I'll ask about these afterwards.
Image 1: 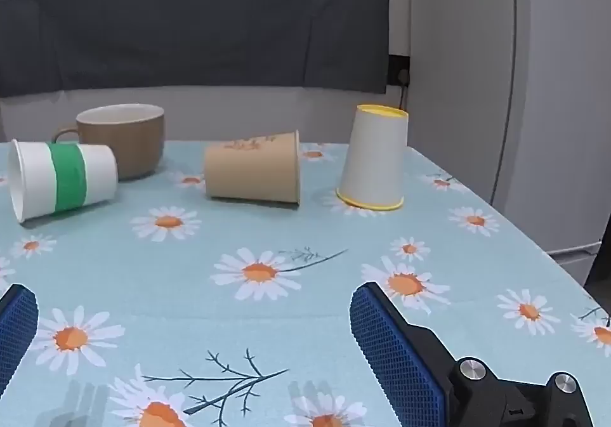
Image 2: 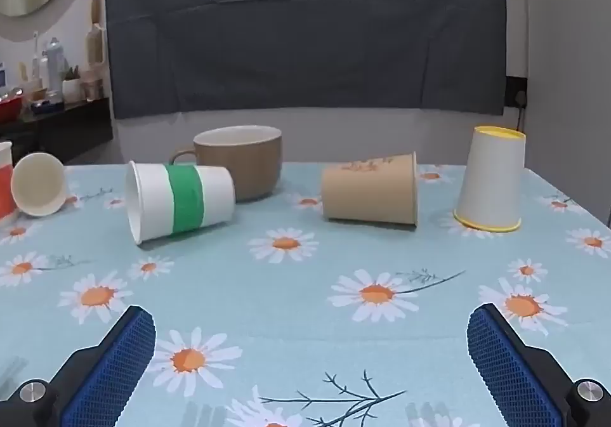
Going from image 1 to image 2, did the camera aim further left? yes
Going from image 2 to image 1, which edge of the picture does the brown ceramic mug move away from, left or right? right
